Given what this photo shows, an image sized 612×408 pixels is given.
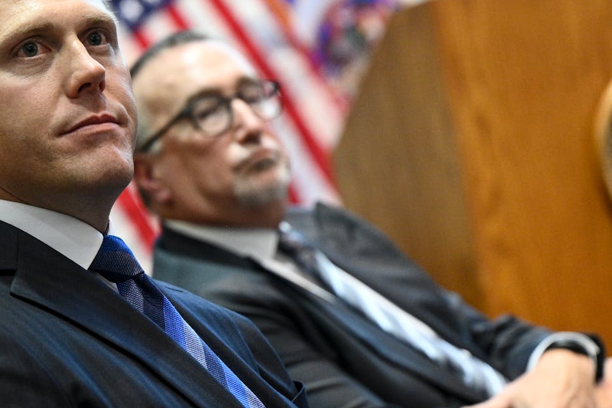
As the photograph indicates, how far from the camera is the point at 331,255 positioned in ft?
6.79

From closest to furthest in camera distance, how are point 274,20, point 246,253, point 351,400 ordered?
point 351,400, point 246,253, point 274,20

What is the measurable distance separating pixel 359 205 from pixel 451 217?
1022 mm

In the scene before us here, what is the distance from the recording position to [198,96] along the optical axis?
208cm

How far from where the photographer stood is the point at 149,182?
2.12 m

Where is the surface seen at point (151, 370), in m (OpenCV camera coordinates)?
(-0.16, 0.17, 1.01)

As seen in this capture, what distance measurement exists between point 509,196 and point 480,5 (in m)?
0.41

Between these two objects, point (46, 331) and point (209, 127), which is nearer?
point (46, 331)

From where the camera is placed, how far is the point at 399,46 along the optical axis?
235 cm

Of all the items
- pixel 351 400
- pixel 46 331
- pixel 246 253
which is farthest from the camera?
pixel 246 253

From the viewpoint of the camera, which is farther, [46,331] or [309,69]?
[309,69]

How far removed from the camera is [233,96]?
6.85 ft

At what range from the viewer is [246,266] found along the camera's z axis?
187cm

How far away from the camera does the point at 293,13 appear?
13.7 ft

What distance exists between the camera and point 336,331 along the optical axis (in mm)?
1758

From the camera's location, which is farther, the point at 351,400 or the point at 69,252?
the point at 351,400

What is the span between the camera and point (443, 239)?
2294 mm

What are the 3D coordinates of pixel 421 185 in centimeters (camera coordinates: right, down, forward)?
(28, -4, 236)

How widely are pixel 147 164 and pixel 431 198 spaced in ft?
2.20

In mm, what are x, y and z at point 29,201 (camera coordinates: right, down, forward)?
(-306, -3, 1075)

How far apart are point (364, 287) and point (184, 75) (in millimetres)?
595

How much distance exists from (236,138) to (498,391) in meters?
0.74

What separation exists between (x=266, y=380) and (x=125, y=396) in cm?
33
